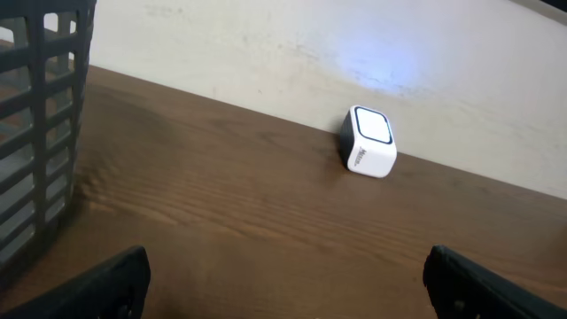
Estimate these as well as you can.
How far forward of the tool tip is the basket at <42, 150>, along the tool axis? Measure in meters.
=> 0.082 m
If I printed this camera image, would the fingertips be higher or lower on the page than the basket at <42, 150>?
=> Lower
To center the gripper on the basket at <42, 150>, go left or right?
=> Left
